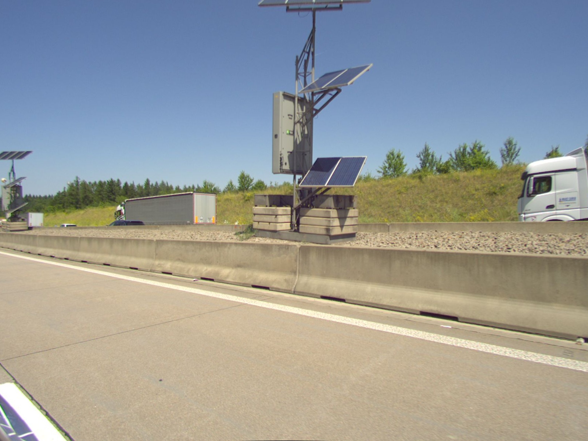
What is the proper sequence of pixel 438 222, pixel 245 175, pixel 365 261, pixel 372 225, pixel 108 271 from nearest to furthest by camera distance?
pixel 365 261
pixel 438 222
pixel 372 225
pixel 108 271
pixel 245 175

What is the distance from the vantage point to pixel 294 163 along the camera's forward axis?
390 inches

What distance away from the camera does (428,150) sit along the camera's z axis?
124ft

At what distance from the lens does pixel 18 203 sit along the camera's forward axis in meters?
30.4

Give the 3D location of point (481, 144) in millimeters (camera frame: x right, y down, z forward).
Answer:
(18589, -7291, 36664)

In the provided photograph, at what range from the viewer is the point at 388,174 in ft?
133

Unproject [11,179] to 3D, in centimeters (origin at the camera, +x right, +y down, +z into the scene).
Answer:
(-2336, -332, 2984)

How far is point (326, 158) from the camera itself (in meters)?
9.76

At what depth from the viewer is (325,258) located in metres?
7.32

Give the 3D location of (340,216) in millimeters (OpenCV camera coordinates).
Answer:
(1133, -93, 8876)

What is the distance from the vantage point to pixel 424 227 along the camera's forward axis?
9432 millimetres

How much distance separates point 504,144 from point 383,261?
3499 cm

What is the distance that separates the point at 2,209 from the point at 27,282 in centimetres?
2580

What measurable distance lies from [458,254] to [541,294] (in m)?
1.15

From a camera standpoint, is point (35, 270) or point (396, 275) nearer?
point (396, 275)

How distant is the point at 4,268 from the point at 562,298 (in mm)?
16089

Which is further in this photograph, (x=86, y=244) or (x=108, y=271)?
(x=86, y=244)

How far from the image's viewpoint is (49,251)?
57.9 feet

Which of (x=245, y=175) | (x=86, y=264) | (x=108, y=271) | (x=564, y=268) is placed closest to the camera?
(x=564, y=268)

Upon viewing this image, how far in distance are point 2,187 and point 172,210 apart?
527 inches

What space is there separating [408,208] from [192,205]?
19.2 metres

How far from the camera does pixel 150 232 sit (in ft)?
53.1

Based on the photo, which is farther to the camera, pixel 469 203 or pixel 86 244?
pixel 469 203
